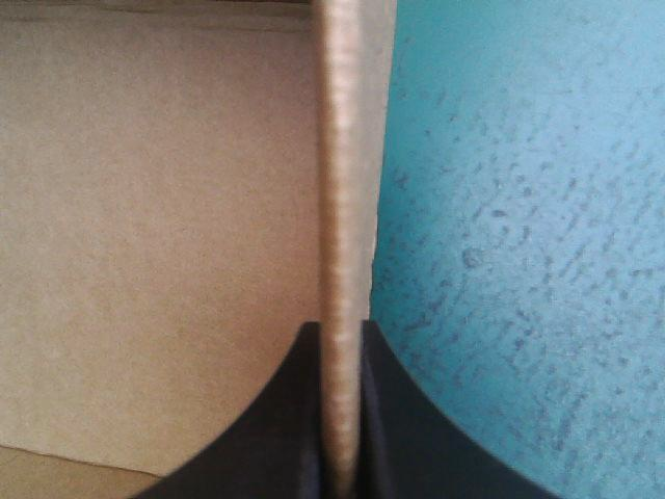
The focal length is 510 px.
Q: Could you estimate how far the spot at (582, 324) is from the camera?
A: Around 22.4 centimetres
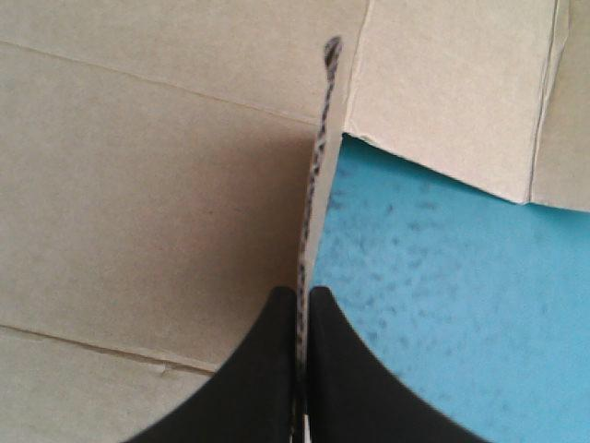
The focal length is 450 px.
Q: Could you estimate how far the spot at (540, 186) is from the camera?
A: Around 22.8 centimetres
